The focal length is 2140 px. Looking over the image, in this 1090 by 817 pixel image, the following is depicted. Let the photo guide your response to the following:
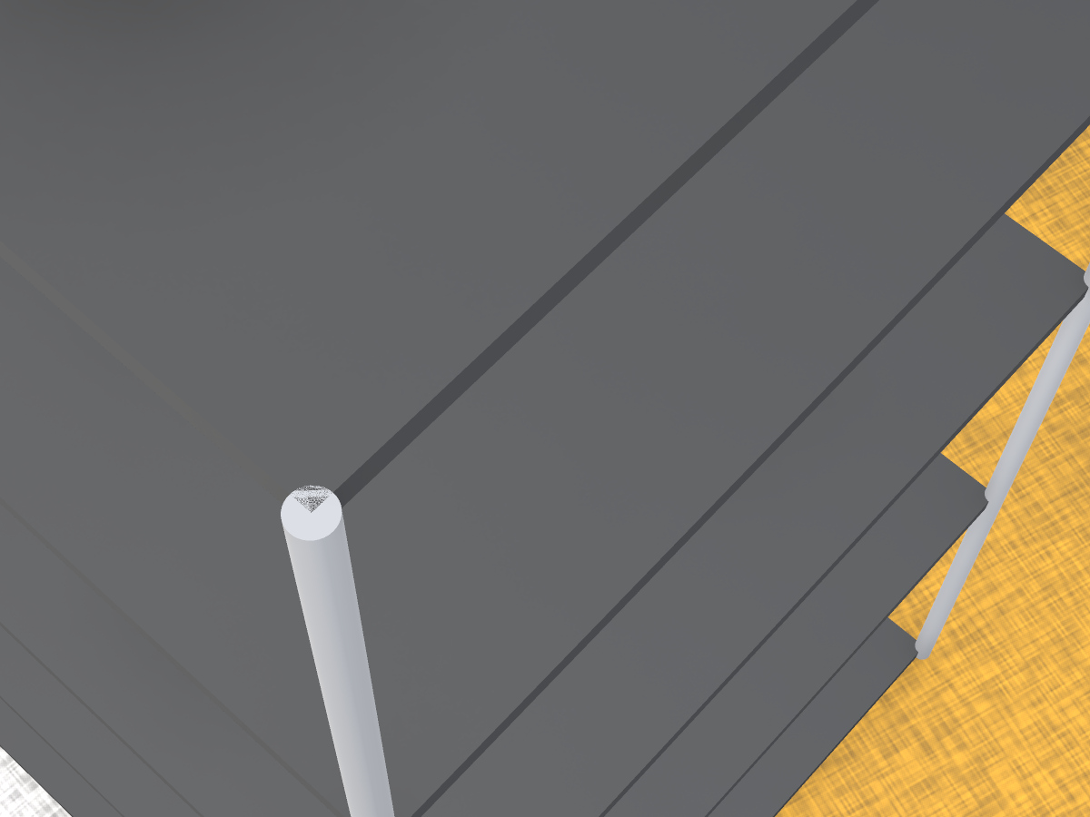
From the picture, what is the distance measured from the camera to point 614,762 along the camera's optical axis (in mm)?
604

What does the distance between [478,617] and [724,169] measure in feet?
0.42

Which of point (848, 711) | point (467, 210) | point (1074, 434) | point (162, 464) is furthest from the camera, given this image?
point (1074, 434)

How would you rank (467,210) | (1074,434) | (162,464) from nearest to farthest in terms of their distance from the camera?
1. (467,210)
2. (162,464)
3. (1074,434)

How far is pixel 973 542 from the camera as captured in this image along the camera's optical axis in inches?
33.62

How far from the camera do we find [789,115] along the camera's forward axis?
20.11 inches

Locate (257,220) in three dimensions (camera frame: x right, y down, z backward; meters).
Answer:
(-0.041, -0.027, -0.305)

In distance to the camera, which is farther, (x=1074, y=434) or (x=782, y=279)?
(x=1074, y=434)

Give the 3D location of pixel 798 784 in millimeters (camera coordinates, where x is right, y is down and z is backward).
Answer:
(111, 165, -935)

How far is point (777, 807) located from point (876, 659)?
0.274 feet

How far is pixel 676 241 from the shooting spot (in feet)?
1.62

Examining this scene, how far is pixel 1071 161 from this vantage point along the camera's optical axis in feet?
3.60

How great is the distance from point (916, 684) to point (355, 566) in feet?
1.83

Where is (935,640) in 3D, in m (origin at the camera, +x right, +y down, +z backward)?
(0.173, 0.103, -0.950)

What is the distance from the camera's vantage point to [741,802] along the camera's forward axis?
0.93m

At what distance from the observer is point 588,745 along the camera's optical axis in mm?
606

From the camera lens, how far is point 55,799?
928mm

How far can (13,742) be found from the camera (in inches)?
36.99

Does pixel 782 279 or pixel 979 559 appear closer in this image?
pixel 782 279

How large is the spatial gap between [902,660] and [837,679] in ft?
0.10

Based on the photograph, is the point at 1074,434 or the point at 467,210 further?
the point at 1074,434

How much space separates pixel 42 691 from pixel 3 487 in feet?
1.10
